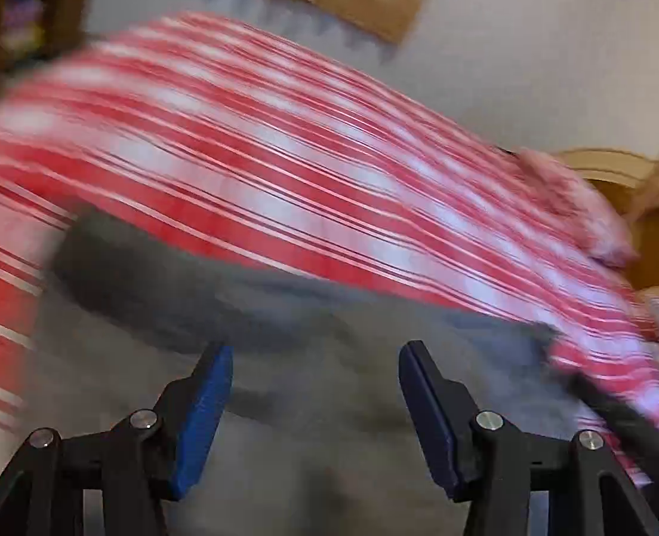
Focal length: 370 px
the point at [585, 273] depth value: 0.83 metres
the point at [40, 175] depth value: 0.26 metres
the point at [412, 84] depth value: 1.97 metres
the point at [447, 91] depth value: 1.97 metres
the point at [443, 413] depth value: 0.09 metres
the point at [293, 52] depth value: 0.93 metres
